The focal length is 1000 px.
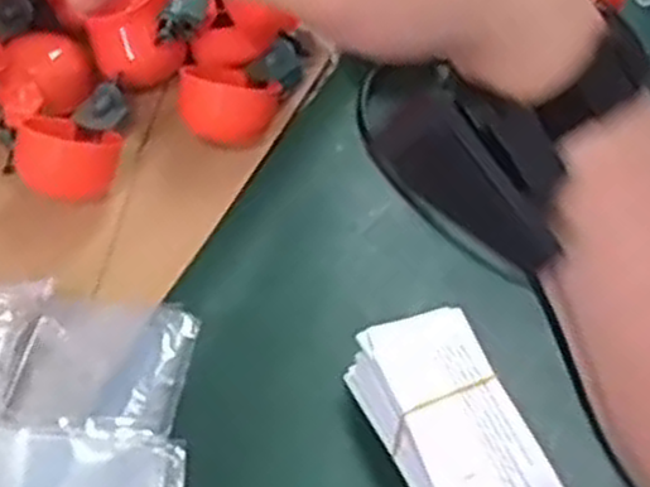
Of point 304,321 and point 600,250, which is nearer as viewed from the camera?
point 600,250

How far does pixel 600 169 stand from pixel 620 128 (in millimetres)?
15

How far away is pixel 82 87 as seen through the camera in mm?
646

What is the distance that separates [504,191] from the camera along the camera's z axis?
32.1 centimetres

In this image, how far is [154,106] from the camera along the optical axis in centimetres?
66.3

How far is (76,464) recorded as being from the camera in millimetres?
480

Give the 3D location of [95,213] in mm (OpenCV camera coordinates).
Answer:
(-141, -18, 608)

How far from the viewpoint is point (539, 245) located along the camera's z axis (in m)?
0.33

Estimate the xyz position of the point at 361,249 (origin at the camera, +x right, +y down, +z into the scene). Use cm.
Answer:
(2.0, 0.3, 56.4)

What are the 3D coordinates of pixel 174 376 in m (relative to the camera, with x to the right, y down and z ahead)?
(-0.079, 0.070, 0.520)

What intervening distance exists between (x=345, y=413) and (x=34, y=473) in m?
0.16

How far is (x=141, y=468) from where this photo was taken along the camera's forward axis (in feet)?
1.59

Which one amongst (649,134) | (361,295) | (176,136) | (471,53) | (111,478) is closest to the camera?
(471,53)

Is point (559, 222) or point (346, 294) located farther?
point (346, 294)

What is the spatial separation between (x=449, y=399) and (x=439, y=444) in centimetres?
2.5

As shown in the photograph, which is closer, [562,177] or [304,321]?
[562,177]

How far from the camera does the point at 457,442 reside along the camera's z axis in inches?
18.16

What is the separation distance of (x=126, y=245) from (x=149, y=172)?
6.2cm

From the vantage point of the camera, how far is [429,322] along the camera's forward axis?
504 mm

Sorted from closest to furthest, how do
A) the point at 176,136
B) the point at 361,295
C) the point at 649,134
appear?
the point at 649,134 → the point at 361,295 → the point at 176,136

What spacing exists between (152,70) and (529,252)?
37.4 cm

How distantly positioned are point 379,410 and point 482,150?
0.23 metres

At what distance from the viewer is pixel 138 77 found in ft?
2.12
